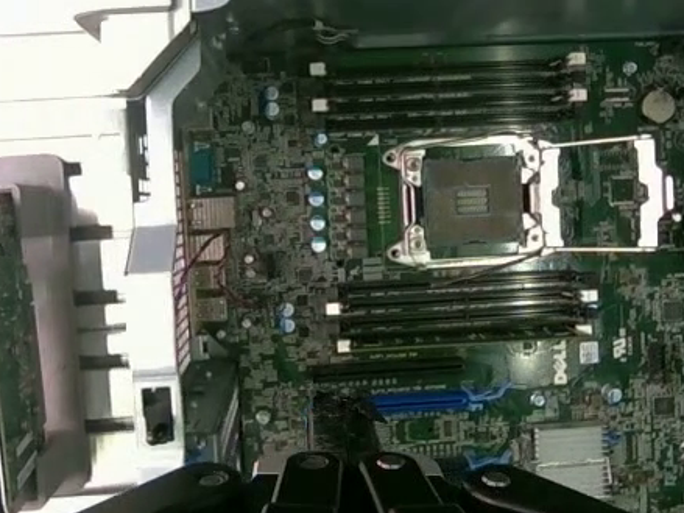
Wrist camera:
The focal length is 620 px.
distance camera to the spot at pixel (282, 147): 35.4 centimetres
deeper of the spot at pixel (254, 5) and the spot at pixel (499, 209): the spot at pixel (499, 209)
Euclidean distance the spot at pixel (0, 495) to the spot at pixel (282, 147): 23.2 centimetres
